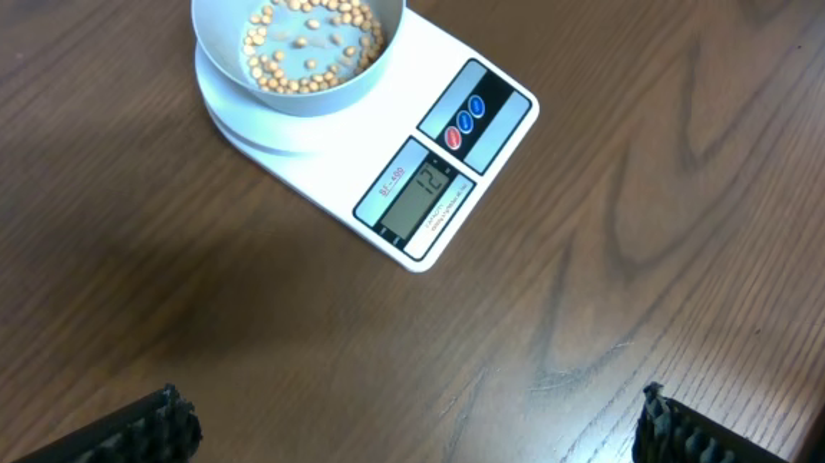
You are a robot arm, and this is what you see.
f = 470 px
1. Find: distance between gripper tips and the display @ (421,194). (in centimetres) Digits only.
22.4
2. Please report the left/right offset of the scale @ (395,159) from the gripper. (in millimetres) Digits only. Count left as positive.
+16
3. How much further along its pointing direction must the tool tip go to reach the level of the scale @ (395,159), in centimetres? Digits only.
23.3
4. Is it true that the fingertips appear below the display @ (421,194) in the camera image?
yes
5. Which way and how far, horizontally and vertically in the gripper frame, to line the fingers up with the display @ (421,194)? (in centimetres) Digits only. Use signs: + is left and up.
-0.1, -2.5
